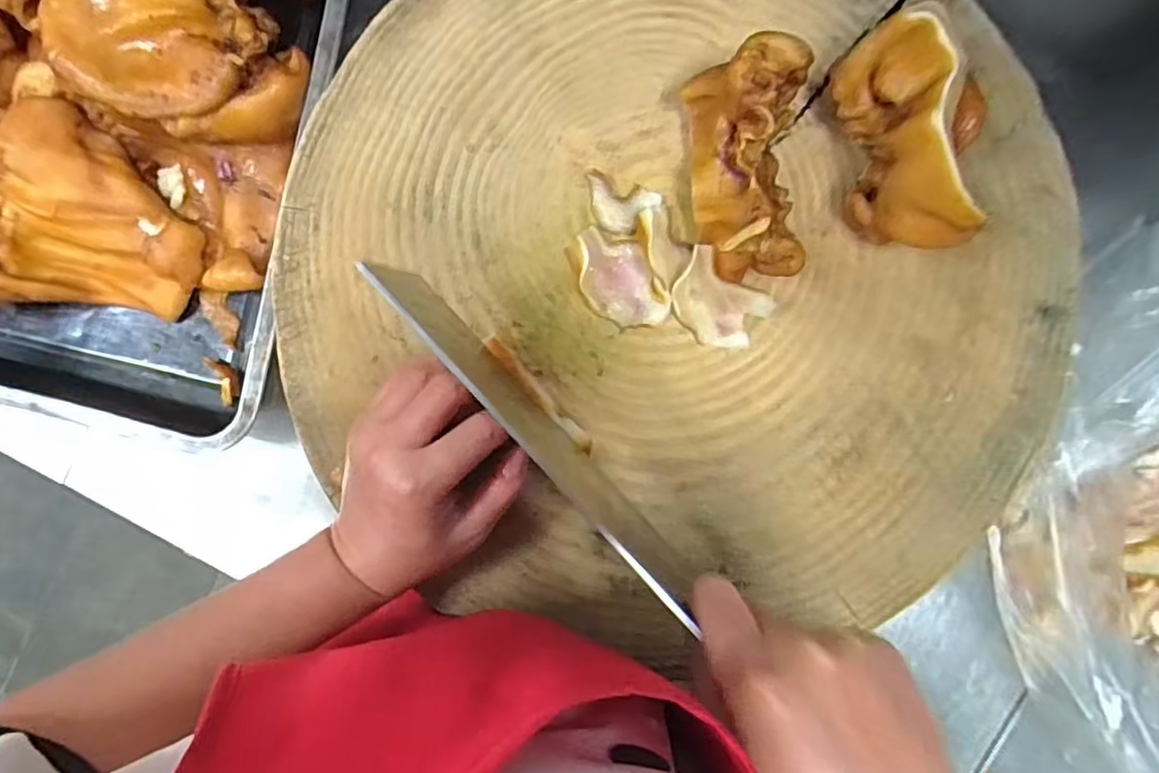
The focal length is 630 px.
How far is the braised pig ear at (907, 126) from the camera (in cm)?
33.2
